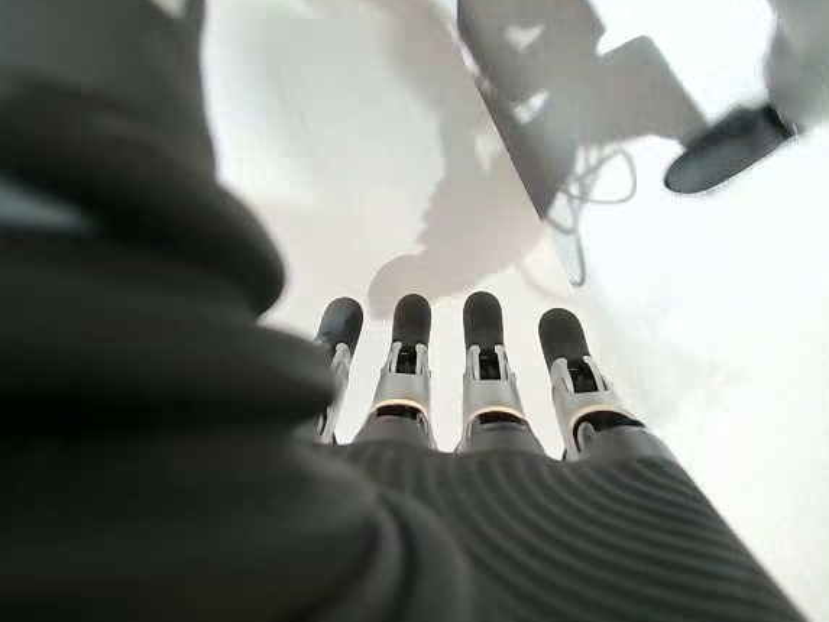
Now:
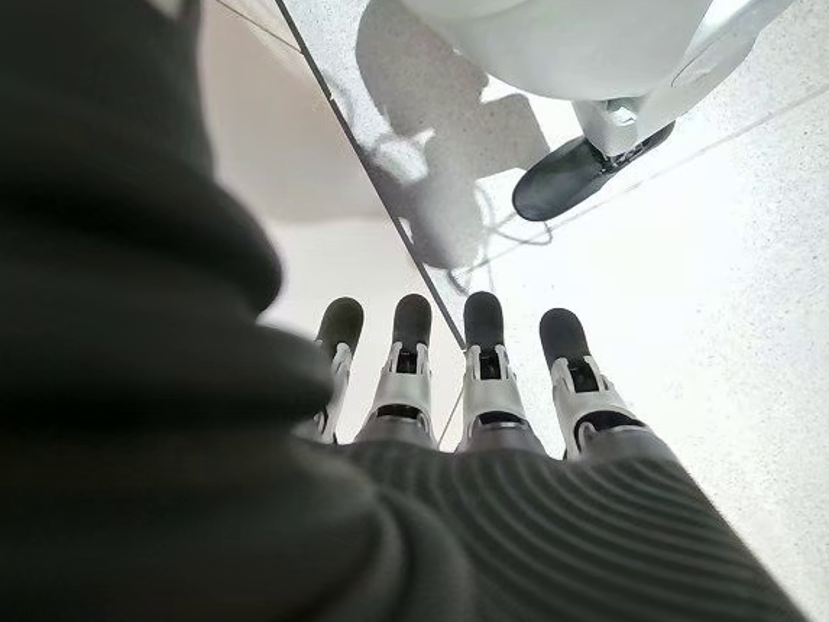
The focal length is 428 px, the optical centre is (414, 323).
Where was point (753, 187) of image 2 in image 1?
out of view
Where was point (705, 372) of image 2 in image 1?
out of view
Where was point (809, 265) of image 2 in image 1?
out of view
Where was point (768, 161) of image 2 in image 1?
out of view
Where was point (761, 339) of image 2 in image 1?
out of view
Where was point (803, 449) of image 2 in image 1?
out of view
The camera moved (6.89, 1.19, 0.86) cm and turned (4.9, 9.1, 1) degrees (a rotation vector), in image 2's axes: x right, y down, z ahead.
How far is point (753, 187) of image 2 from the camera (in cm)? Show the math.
In image 1: out of view, so can't triangulate
Estimated depth ≈ 45.7 cm
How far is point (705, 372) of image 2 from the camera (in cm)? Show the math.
In image 1: out of view, so can't triangulate
Estimated depth ≈ 51.1 cm
